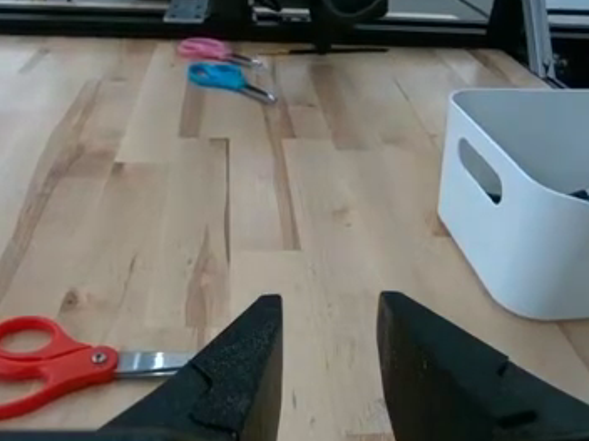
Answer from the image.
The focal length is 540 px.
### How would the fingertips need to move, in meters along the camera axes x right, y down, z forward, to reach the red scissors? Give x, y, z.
(-0.122, 0.045, 0.129)

